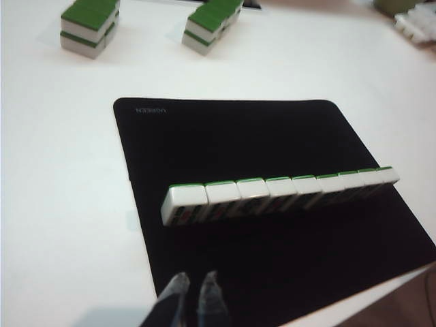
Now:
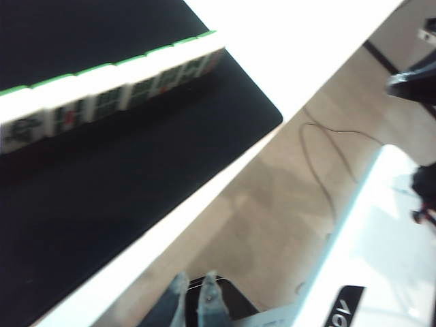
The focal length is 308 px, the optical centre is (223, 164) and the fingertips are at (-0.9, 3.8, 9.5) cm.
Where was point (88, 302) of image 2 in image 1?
out of view
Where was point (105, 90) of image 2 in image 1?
[307, 192]
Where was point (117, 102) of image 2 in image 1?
[306, 202]
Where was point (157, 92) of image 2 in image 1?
[332, 202]
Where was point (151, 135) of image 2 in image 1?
[322, 235]
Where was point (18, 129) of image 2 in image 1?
[249, 204]
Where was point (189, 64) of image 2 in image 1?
[366, 187]
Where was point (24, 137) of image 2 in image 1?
[246, 210]
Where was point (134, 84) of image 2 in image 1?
[325, 193]
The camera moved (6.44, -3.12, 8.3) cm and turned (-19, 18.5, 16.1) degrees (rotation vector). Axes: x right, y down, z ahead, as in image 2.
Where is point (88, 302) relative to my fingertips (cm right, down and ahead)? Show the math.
In image 1: out of view, so can't triangulate
Depth ≈ 21.6 cm
Right of the camera = (x - centre x) * depth / focal length = (88 - 223) * 21.6 / 308 = -9.5 cm
Down from the camera = (y - centre y) * depth / focal length = (302 - 164) * 21.6 / 308 = 9.7 cm
Offset = (right, down, depth) - fingertips = (-9.5, 9.7, 21.6) - (-0.9, 3.8, 9.5) = (-8.6, 5.9, 12.1) cm
Between the fingers? no
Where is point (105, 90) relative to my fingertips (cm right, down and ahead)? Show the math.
In image 1: (307, 192)
Lens distortion: small
Without the rotation = (307, 192) rotated by (19, -18.5, -16.1) degrees = (197, 79)
Parallax in x = 197 - 105 = 92 px
Pixels from centre = 197 - 223 = -26 px
Depth = (focal length * move right - pixels from centre * move ahead) / parallax = (308 * 6.44 - (-26) * 8.3) / 92 = (1983.52 - (-215.8)) / 92 = 2199.32 / 92 = 23.9 cm
Right of the camera = (x - centre x) * depth / focal length = (105 - 223) * 23.9 / 308 = -9.2 cm
Down from the camera = (y - centre y) * depth / focal length = (90 - 164) * 23.9 / 308 = -5.7 cm
Offset = (right, down, depth) - fingertips = (-9.2, -5.7, 23.9) - (-0.9, 3.8, 9.5) = (-8.3, -9.5, 14.4) cm
Between the fingers? no
